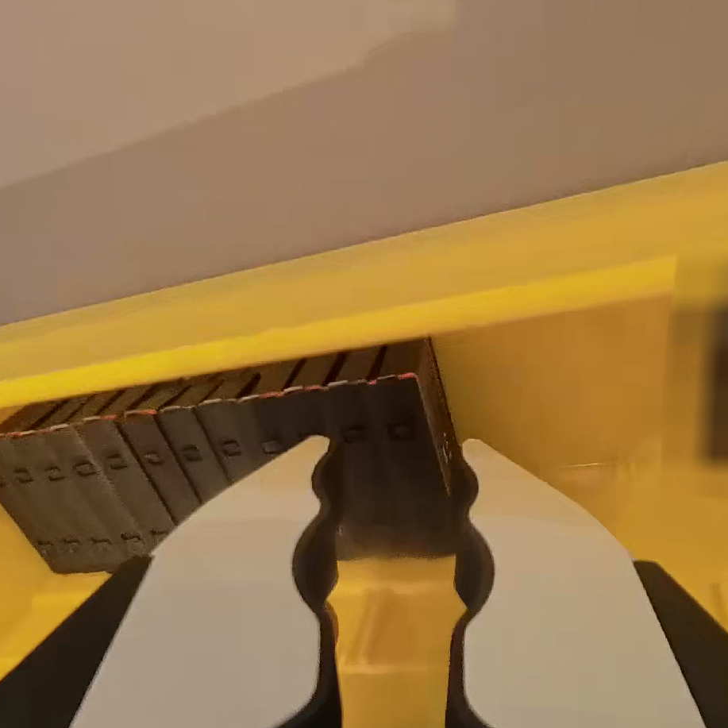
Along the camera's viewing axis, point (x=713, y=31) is 148 mm out.
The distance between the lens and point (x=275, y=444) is 175 mm.
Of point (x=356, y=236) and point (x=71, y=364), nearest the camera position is point (x=71, y=364).
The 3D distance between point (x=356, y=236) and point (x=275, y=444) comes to 62 mm.
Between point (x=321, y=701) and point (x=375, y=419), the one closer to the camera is point (x=321, y=701).
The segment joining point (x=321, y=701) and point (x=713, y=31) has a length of 155 mm.
